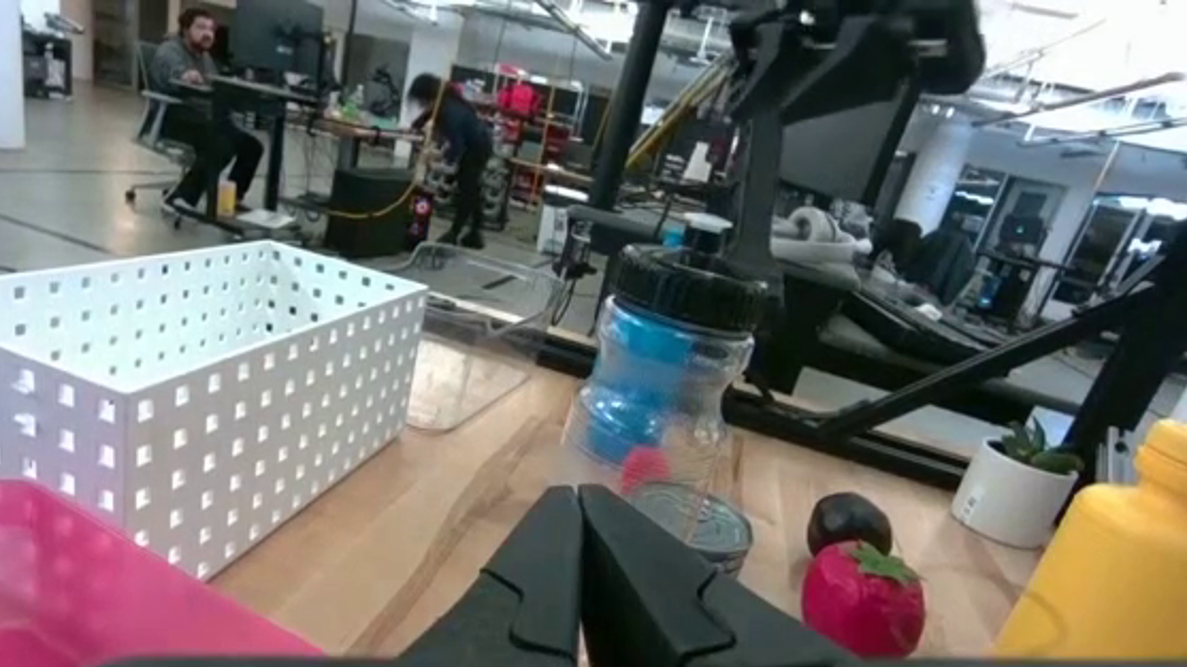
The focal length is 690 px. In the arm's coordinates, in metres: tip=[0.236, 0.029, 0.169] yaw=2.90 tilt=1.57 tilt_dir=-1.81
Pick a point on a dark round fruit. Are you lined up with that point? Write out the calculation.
Dark round fruit: at (847, 518)
Going straight down, the gripper lands: below the picture
Error right in the picture ≈ 0.253 m
Error up in the picture ≈ 0.322 m
Picture right, in the arm's axes = (cos(yaw), sin(yaw)) = (cos(2.90), sin(2.90)) = (-0.971, 0.239)
Picture up, in the arm's axes = (-sin(yaw), cos(yaw)) = (-0.239, -0.971)
Move = error right × picture right + error up × picture up = 0.253 × (-0.971, 0.239) + 0.322 × (-0.239, -0.971) = (-0.323, -0.252) m
New position = tip + move = (0.236, 0.029) + (-0.323, -0.252) = (-0.087, -0.223) m
Distance to move = √((-0.323)² + (-0.252)²) = 0.410 m
Lined up (within 0.02 m)? 0.410 ≥ 0.02, so no
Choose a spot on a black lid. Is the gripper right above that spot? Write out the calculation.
Black lid: at (676, 280)
Going straight down, the gripper lands: below the picture
Error right in the picture ≈ 0.053 m
Error up in the picture ≈ 0.179 m
Picture right, in the arm's axes = (cos(yaw), sin(yaw)) = (cos(2.90), sin(2.90)) = (-0.971, 0.239)
Picture up, in the arm's axes = (-sin(yaw), cos(yaw)) = (-0.239, -0.971)
Move = error right × picture right + error up × picture up = 0.053 × (-0.971, 0.239) + 0.179 × (-0.239, -0.971) = (-0.094, -0.161) m
New position = tip + move = (0.236, 0.029) + (-0.094, -0.161) = (0.142, -0.132) m
Distance to move = √((-0.094)² + (-0.161)²) = 0.186 m
Lined up (within 0.02 m)? 0.186 ≥ 0.02, so no
